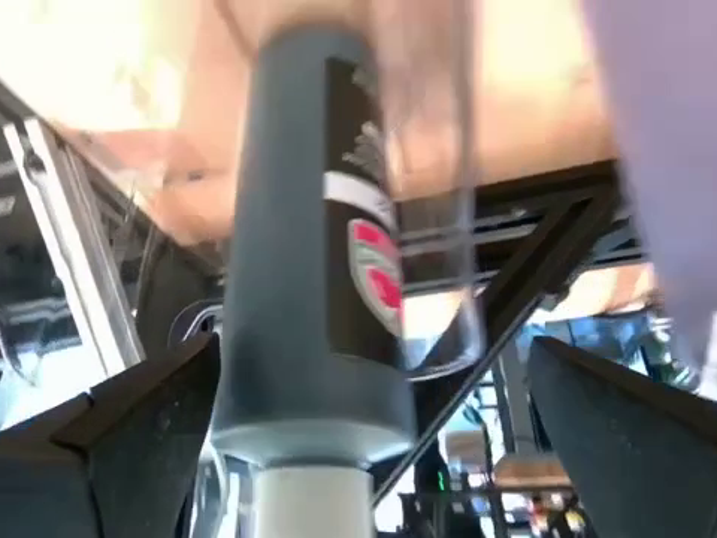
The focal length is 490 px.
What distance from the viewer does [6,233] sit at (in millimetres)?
272

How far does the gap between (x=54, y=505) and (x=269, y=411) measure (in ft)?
0.17

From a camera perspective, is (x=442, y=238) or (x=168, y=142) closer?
(x=168, y=142)

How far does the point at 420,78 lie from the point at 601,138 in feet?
0.30

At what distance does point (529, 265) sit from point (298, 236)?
0.14 meters

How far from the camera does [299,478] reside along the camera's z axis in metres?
0.10

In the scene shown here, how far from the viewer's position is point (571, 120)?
0.21 meters

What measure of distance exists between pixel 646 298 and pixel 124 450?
0.39 m

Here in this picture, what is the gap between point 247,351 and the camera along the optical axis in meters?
0.11

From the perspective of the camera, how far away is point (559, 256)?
221 mm

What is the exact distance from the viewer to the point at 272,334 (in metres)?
0.11

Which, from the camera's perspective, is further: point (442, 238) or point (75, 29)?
point (442, 238)

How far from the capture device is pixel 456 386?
208mm

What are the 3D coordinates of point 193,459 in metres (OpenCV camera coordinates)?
(-0.031, 0.036, 0.090)

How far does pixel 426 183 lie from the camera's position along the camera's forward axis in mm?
247

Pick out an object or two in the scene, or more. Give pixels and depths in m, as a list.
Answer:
- grey bottle (312, 254): 0.120 m

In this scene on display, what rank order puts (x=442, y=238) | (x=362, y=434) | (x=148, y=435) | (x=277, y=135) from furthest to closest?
1. (x=442, y=238)
2. (x=277, y=135)
3. (x=362, y=434)
4. (x=148, y=435)

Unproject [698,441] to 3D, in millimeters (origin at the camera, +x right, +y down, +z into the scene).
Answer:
(45, 23, 66)
